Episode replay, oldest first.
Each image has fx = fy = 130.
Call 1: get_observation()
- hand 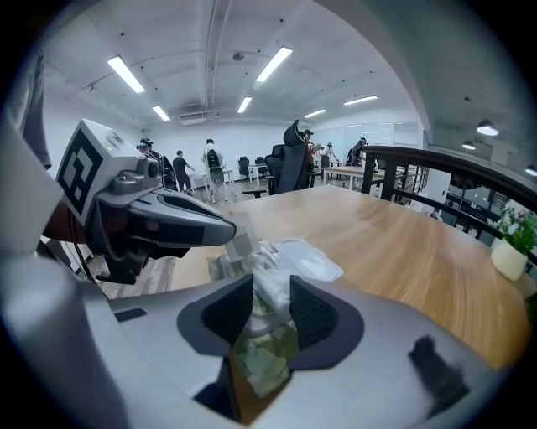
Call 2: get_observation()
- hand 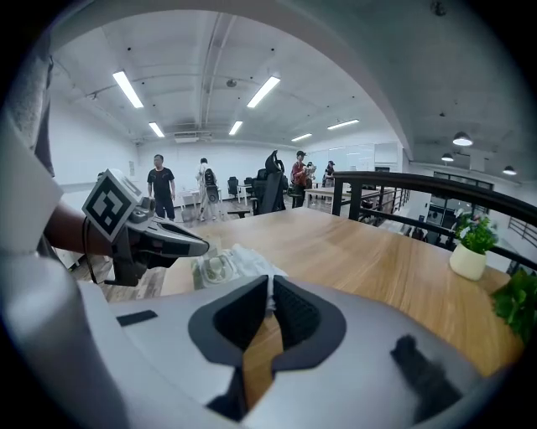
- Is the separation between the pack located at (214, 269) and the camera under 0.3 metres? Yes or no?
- yes
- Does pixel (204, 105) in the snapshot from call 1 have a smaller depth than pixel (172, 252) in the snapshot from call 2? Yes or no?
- no
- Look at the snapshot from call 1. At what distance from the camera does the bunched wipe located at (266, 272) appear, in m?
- roughly 0.13 metres
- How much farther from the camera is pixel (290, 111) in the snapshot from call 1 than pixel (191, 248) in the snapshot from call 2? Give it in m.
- 4.74 metres
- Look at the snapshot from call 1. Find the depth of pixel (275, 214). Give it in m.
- roughly 0.42 metres
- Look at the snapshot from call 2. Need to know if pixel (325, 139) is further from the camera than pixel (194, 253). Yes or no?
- yes
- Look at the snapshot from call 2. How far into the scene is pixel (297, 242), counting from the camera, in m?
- roughly 0.43 metres
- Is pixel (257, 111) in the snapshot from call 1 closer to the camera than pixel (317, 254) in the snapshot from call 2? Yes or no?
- no
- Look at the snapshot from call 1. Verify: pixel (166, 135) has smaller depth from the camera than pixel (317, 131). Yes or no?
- yes
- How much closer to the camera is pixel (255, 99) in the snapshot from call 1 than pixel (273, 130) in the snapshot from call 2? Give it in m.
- 1.67 metres
